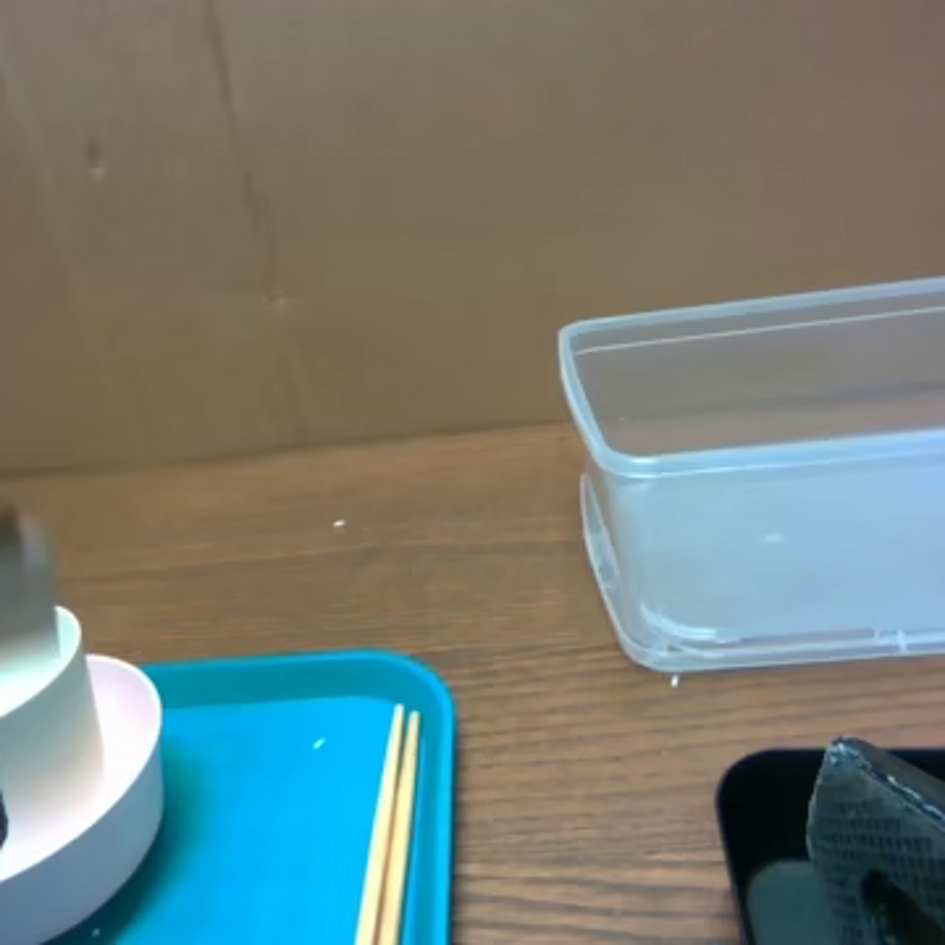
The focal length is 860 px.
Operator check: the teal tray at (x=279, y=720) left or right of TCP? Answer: left
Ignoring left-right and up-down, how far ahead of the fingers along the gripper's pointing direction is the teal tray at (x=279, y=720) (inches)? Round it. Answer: 9
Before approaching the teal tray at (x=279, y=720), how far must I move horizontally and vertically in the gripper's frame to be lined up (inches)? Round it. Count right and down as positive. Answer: (-2, 7)
